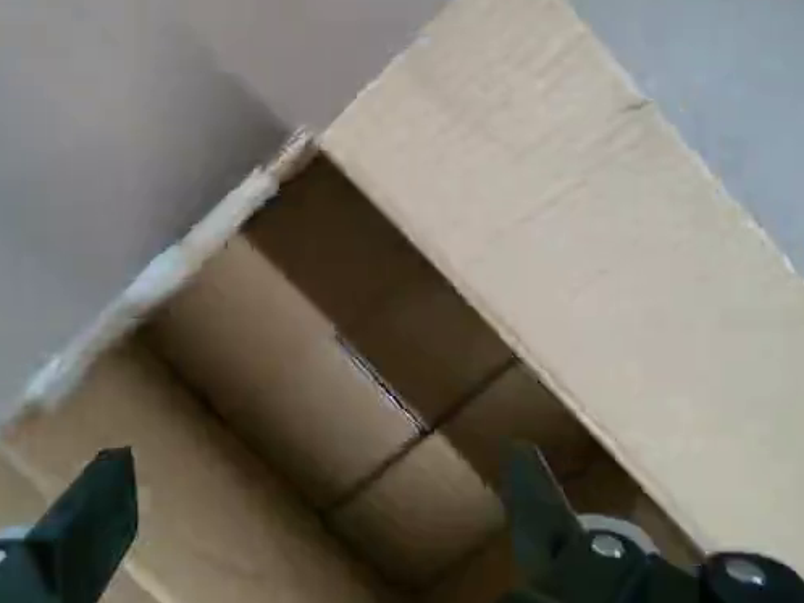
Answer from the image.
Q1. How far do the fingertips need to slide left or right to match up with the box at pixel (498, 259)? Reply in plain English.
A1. It's 7.2 cm to the right.

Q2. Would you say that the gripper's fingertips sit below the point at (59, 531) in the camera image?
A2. No.

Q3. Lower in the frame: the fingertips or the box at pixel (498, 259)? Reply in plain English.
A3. The fingertips are lower in the frame.

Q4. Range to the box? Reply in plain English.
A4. I'd estimate 28.7 cm.

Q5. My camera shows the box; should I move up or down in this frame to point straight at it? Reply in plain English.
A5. The answer is up.

